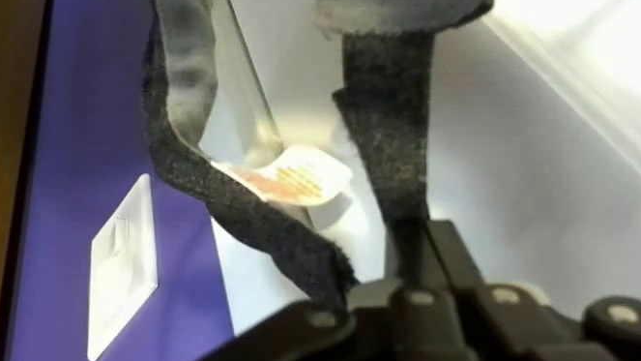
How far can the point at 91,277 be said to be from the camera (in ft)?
1.765

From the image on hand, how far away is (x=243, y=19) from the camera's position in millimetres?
543

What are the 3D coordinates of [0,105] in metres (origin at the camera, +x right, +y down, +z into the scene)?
(-0.414, -0.096, 0.903)

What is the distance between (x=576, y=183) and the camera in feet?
0.892

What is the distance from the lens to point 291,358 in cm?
10.8

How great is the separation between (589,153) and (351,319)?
0.182 meters

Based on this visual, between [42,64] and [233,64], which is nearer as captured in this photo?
[233,64]

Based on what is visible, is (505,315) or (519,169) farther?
(519,169)

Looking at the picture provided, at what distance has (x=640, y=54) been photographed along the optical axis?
0.275 meters

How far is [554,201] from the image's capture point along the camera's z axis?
27.6 centimetres

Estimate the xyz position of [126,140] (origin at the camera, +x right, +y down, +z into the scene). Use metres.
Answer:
(-0.175, -0.036, 0.630)

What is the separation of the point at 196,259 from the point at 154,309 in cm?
4.7

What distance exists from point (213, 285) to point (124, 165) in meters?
0.238

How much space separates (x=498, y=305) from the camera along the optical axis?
0.415 ft

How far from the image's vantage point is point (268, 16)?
1.674 ft

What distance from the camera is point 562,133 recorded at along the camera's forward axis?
0.942 feet

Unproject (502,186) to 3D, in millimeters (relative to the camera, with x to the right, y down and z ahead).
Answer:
(75, 3, 299)

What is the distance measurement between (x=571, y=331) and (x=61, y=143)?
0.771 meters

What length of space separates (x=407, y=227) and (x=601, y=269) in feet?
0.392

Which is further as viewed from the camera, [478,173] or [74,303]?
[74,303]

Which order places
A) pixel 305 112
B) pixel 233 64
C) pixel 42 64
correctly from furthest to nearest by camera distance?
pixel 42 64 → pixel 233 64 → pixel 305 112

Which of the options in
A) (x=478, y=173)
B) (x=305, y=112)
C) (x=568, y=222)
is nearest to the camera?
(x=568, y=222)

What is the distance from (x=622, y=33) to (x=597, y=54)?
0.039 ft
